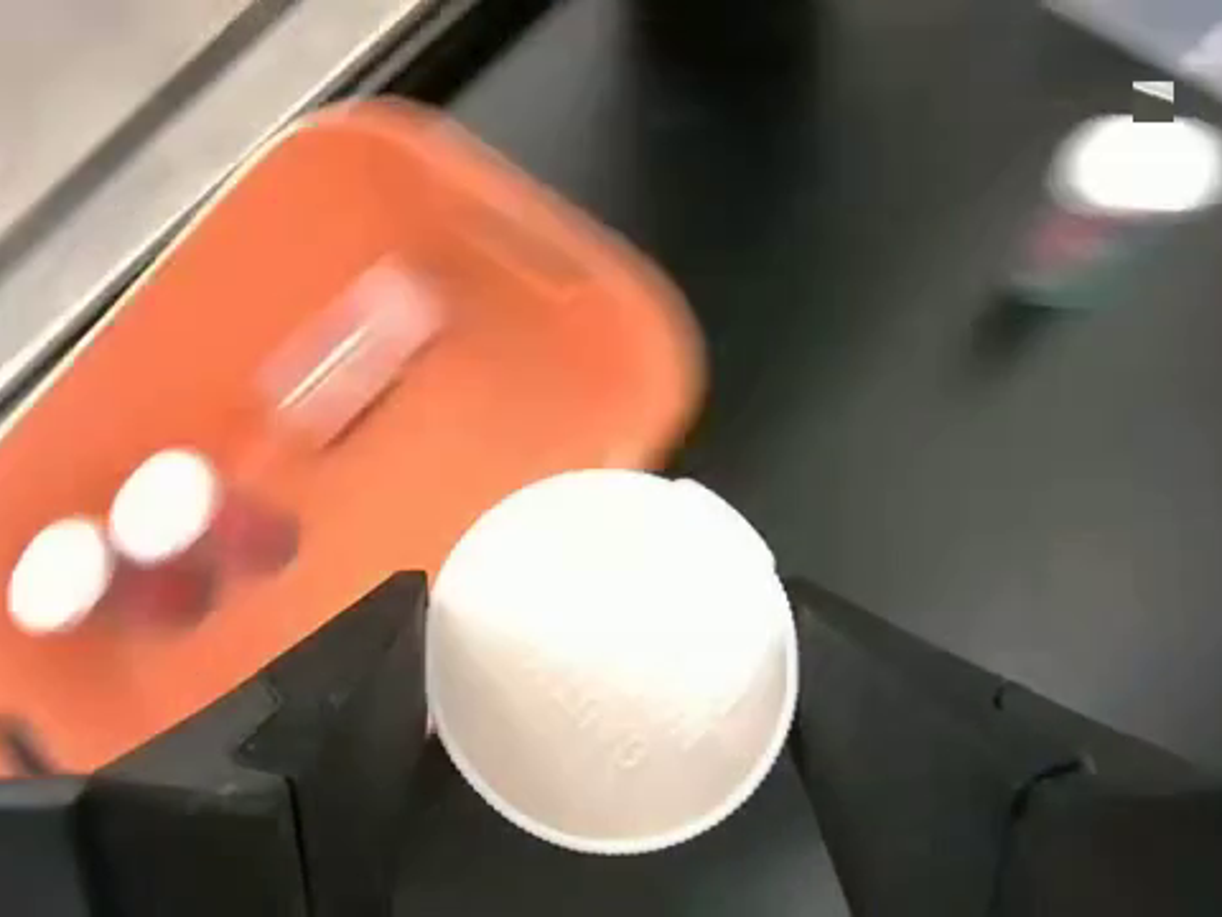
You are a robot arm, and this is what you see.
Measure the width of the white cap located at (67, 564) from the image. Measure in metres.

~0.035 metres

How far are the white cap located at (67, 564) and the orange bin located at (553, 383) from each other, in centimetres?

~15.6 centimetres

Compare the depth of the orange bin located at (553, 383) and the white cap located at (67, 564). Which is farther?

The orange bin

